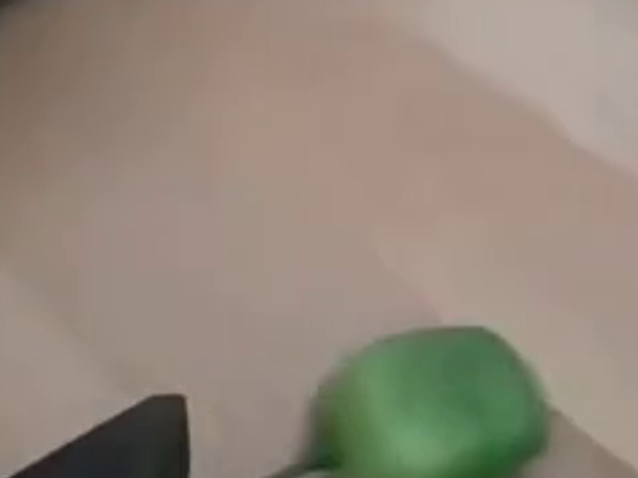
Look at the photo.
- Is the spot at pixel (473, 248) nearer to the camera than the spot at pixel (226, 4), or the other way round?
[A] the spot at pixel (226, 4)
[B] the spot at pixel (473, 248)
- B
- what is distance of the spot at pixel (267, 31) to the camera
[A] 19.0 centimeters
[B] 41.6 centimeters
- A
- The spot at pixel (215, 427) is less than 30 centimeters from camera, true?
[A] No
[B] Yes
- B
